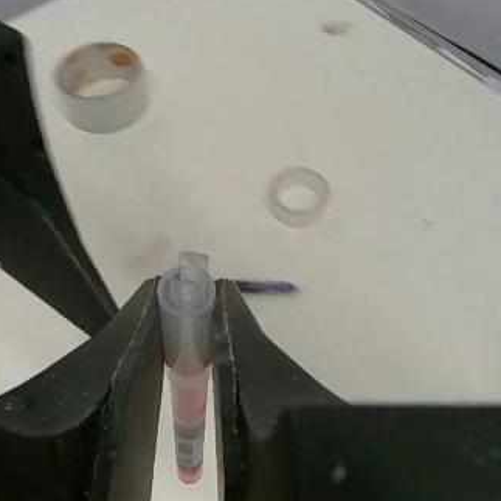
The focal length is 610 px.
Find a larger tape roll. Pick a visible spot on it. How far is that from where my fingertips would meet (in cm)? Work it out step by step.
Where the fingertips would meet: pixel (190, 295), depth ≈ 14.9 cm
Larger tape roll: pixel (100, 78), depth ≈ 63.1 cm
Forward = object depth − fingertip depth = 63.1 − 14.9 = 48.2 cm
Right of the fingertips ≈ -11.4 cm
Down from the fingertips ≈ -17.2 cm
Total distance = √(forward² + right² + down²) = √(48.2² + (-11.4)² + (-17.2)²) = 52.4 cm
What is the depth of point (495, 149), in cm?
55.4
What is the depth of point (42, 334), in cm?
48.3
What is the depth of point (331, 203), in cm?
53.3
